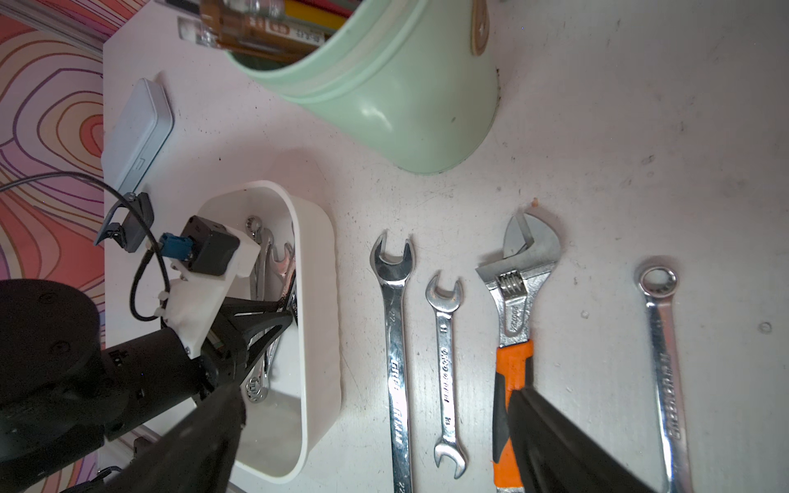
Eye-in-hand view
hmm, the smaller wrench at 656,278... left of my hand or right?
Right
How far in the gripper's pointing direction does the smaller wrench at 656,278 lie beyond the fingertips?
8 centimeters
